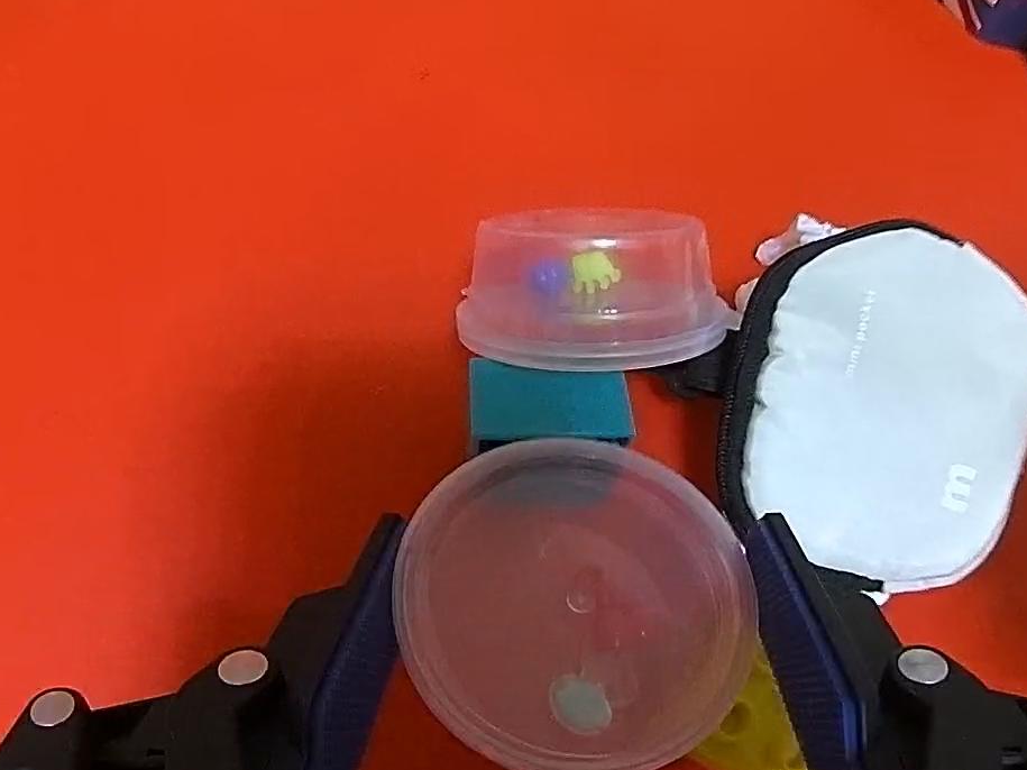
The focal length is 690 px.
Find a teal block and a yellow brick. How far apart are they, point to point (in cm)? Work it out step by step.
Teal block: at (547, 405), depth ~ 13.3 cm
Yellow brick: at (760, 745), depth ~ 11.8 cm
Gap across the image ~ 7.9 cm
Depth gap = 13.3 - 11.8 = 1.5 cm
Total distance = sqrt(gap across the image**2 + depth gap**2) = sqrt(7.9**2 + 1.5**2) = 8.0 cm
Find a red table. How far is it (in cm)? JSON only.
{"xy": [125, 274], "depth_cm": 16.3}
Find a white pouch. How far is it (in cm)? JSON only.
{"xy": [890, 432], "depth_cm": 14.0}
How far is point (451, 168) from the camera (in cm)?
20.0
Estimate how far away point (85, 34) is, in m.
0.210
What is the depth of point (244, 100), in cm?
20.2
